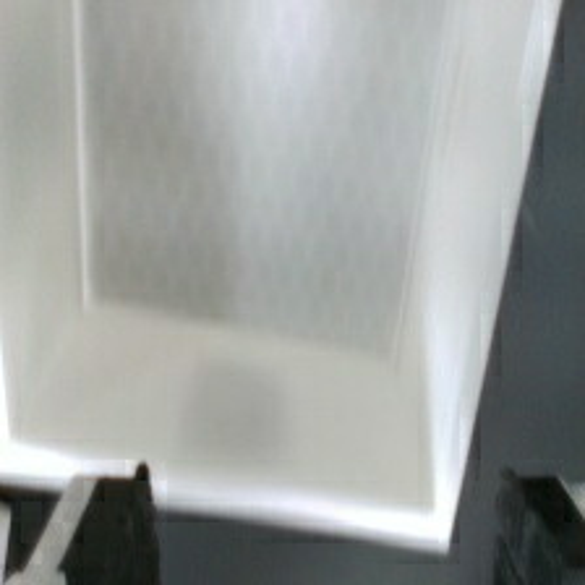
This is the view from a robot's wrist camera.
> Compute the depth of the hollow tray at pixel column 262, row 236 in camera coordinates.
Roughly 12.5 centimetres
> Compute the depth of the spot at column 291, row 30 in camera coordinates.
Roughly 11.2 centimetres
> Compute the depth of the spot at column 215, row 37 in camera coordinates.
Roughly 11.2 centimetres
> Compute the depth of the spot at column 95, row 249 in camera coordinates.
Roughly 12.5 centimetres
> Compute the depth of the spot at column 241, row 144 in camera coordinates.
Roughly 11.9 centimetres
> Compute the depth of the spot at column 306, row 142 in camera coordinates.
Roughly 11.9 centimetres
